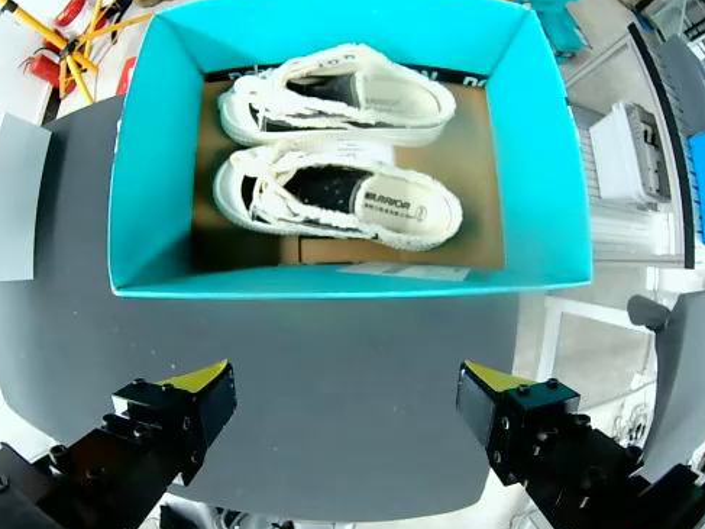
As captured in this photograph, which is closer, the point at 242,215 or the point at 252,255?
the point at 242,215

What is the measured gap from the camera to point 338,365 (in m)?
0.353

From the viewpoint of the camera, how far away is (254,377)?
1.151 ft

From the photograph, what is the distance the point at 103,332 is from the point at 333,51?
0.486 m

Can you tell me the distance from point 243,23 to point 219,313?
13.31 inches

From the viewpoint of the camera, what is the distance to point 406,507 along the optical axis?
14.24 inches

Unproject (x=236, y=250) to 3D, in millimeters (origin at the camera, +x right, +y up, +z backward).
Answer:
(-135, 17, -340)

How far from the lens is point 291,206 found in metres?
0.253

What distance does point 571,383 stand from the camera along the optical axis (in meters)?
1.117

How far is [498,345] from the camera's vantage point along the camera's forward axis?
14.08 inches

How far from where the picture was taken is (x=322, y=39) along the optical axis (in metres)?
0.272

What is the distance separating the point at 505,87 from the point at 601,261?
3.953 feet

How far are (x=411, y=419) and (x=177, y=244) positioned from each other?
0.357 meters

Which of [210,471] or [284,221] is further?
[210,471]

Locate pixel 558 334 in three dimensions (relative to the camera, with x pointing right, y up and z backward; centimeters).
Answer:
(91.2, -31.0, -111.2)

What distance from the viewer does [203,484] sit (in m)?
0.352

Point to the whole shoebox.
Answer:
(348,281)
